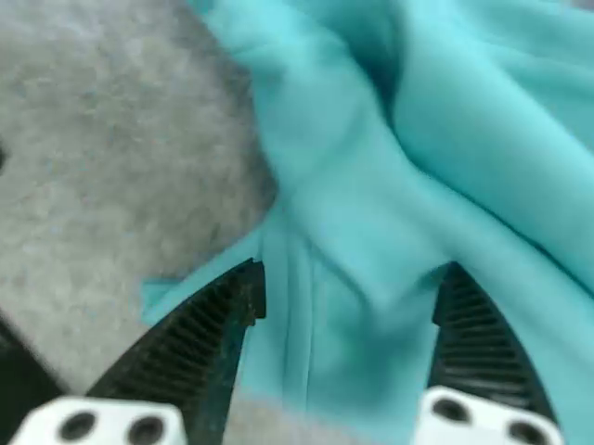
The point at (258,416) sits 203 mm from the camera.
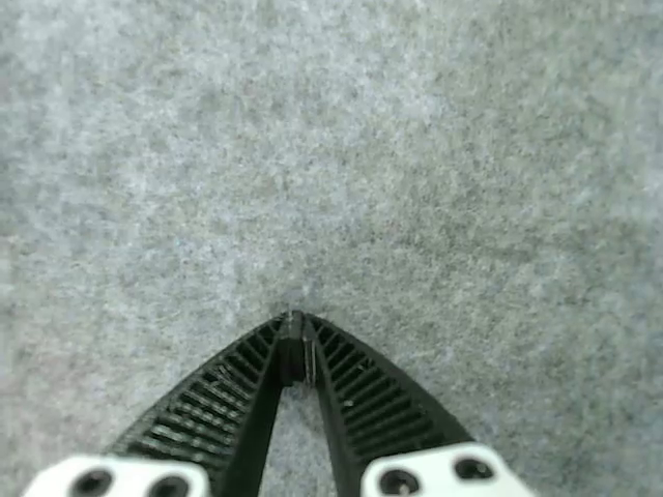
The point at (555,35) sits 120 mm from the camera.
